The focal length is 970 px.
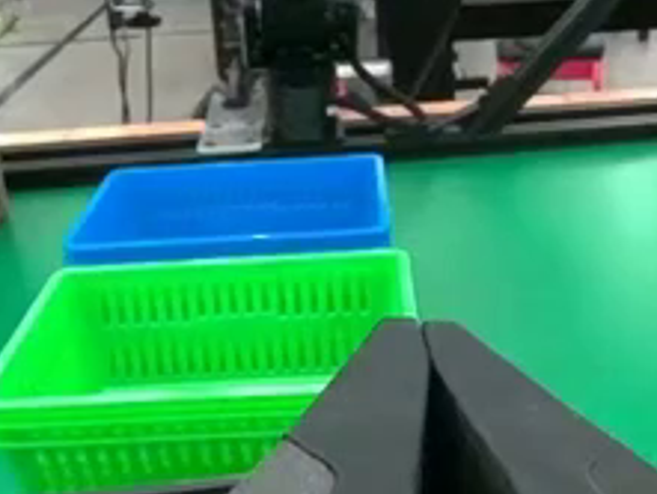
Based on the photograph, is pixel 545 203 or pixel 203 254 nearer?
pixel 203 254

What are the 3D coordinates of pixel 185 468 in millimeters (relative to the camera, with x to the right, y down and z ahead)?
(-48, 74, 324)

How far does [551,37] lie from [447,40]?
34.2 cm

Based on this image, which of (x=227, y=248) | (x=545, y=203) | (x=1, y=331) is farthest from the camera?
(x=545, y=203)

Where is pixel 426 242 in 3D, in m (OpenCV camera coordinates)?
(0.061, -0.003, 0.601)

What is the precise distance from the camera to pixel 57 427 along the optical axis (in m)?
0.316

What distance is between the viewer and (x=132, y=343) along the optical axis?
0.421 metres

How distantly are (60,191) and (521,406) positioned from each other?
0.689m

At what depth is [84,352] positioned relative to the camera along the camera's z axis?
41.6 cm

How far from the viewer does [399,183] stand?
703 millimetres

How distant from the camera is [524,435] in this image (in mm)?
77

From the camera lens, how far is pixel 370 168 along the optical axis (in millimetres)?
538

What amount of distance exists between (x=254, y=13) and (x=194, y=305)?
357 mm

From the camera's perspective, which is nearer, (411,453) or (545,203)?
(411,453)

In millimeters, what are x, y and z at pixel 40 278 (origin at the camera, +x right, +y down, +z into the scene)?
(-175, 19, 587)

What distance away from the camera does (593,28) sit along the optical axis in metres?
0.733

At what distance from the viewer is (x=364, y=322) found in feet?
1.375

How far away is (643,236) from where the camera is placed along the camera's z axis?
580mm

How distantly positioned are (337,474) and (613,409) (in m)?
0.370

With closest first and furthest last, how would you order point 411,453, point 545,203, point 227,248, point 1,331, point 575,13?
point 411,453 → point 227,248 → point 1,331 → point 545,203 → point 575,13

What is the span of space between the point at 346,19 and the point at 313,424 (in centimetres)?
67.3

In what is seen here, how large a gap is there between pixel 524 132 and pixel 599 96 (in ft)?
0.384
